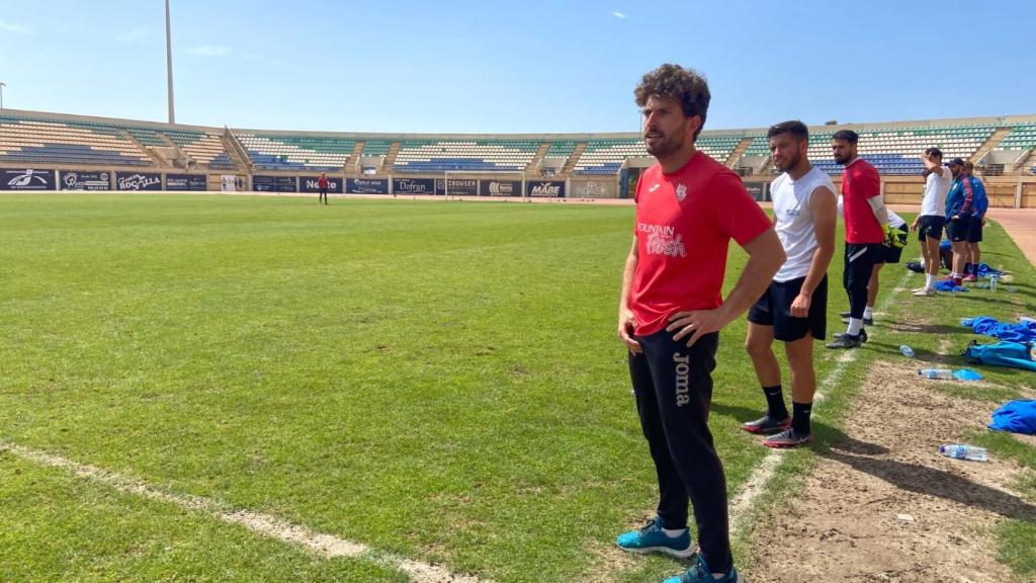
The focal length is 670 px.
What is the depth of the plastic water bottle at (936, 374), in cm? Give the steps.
Opposite edges: (917, 373), (951, 374)
Real size ≈ 32.1 cm
Size in pixels = √((951 − 917)² + (374 − 373)²) = 34 px
Distance from the camera = focal length × real size / size in pixels = 670 × 32.1 / 34 = 632.6 cm
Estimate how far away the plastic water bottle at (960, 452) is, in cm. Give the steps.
Opposite edges: (938, 449), (988, 455)
Real size ≈ 33.3 cm
Size in pixels = √((988 − 938)² + (455 − 449)²) = 50 px
Distance from the camera = focal length × real size / size in pixels = 670 × 33.3 / 50 = 446.2 cm
